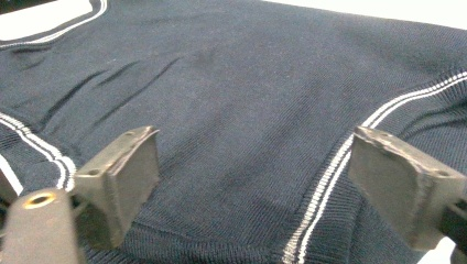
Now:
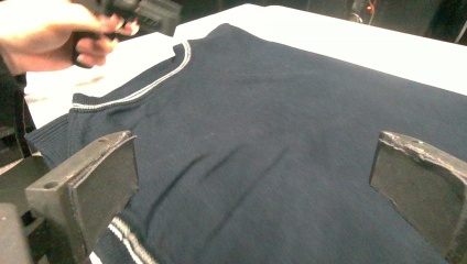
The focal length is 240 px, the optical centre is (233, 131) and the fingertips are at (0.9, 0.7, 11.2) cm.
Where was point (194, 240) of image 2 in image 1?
[82, 126]
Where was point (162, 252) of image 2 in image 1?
[53, 137]
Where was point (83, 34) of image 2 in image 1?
out of view
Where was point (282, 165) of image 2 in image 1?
[168, 72]
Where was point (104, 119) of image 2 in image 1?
[7, 54]
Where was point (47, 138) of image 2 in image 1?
out of view
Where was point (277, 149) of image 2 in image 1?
[166, 62]
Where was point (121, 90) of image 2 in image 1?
[30, 35]
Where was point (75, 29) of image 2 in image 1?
out of view
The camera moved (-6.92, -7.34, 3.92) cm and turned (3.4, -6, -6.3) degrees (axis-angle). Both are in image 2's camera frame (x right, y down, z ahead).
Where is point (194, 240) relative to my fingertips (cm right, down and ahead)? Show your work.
Same point in image 1: (82, 126)
Lens distortion: small
With the camera's turn undone = (82, 126) rotated by (-3.4, 6, 6.3) degrees = (116, 126)
Disparity in y = 126 - 240 = -114 px
Pixels from centre = 126 - 131 = -5 px
Depth = (focal length * move down - pixels from centre * move ahead) / disparity = (240 * (-7.34) - (-5) * 3.92) / (-114) = (-1761.6 - (-19.6)) / (-114) = -1742 / (-114) = 15.3 cm
Right of the camera = (x - centre x) * depth / focal length = (194 - 233) * 15.3 / 240 = -2.5 cm
Down from the camera = (y - centre y) * depth / focal length = (240 - 131) * 15.3 / 240 = 6.9 cm
From the fingertips = (right, down, depth) - fingertips = (-2.5, 6.9, 15.3) - (0.9, 0.7, 11.2) = (-3.4, 6.2, 4.1) cm
Between the fingers? no
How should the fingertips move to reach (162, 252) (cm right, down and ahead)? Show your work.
Same point in image 1: (53, 137)
Lens distortion: small
With the camera's turn undone = (53, 137) rotated by (-3.4, 6, 6.3) degrees = (89, 133)
Disparity in y = 133 - 252 = -119 px
Pixels from centre = 133 - 131 = 2 px
Depth = (focal length * move down - pixels from centre * move ahead) / disparity = (240 * (-7.34) - 2 * 3.92) / (-119) = (-1761.6 - 7.84) / (-119) = -1769.44 / (-119) = 14.9 cm
Right of the camera = (x - centre x) * depth / focal length = (162 - 233) * 14.9 / 240 = -4.4 cm
Down from the camera = (y - centre y) * depth / focal length = (252 - 131) * 14.9 / 240 = 7.5 cm
From the fingertips = (right, down, depth) - fingertips = (-4.4, 7.5, 14.9) - (0.9, 0.7, 11.2) = (-5.3, 6.8, 3.7) cm
Between the fingers? no
